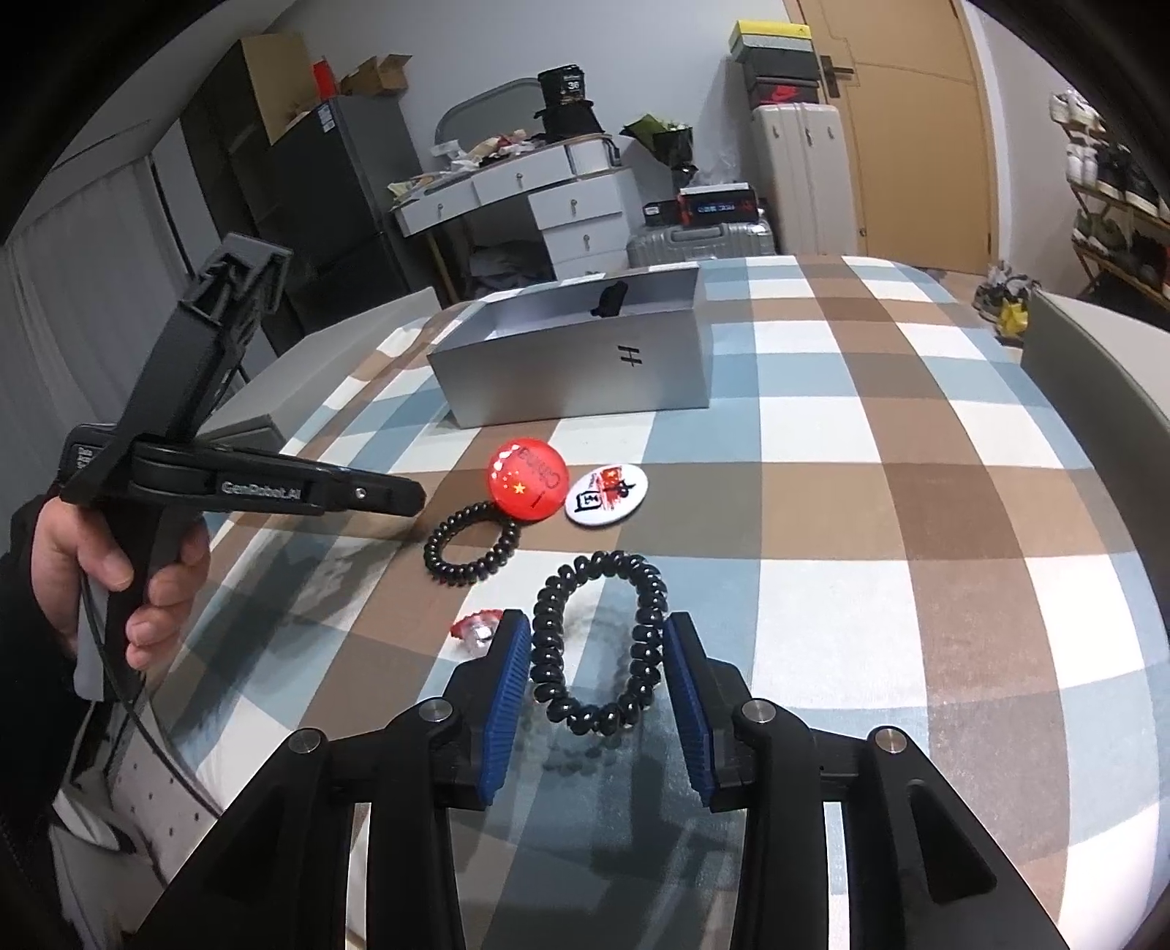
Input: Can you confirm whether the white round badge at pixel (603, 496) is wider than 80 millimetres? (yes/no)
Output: No
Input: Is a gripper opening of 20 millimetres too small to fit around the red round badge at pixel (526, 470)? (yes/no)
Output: Yes
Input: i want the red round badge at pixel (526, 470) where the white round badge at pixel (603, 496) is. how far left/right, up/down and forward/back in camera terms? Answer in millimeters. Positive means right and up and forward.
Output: (39, -13, -8)
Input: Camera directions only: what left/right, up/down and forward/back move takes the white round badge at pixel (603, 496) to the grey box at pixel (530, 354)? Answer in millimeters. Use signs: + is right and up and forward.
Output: (-44, 88, 47)
